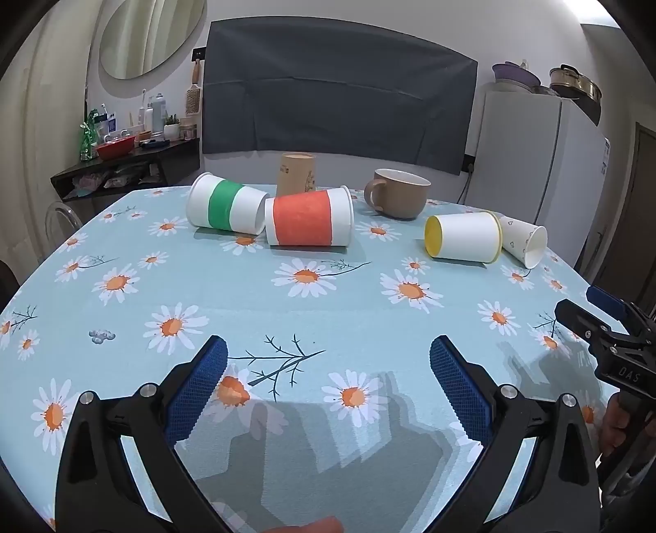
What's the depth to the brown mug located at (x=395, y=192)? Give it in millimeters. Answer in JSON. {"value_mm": 371}
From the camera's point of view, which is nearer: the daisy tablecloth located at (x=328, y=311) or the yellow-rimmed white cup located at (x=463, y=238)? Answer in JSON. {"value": "daisy tablecloth"}
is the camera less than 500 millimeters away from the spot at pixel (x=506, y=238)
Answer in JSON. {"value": true}
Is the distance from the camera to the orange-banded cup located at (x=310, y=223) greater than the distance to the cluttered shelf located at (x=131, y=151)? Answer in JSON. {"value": false}
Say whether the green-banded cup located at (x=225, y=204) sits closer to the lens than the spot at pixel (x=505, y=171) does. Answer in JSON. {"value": true}
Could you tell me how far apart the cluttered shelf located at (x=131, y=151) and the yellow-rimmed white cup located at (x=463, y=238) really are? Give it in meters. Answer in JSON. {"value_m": 1.047}
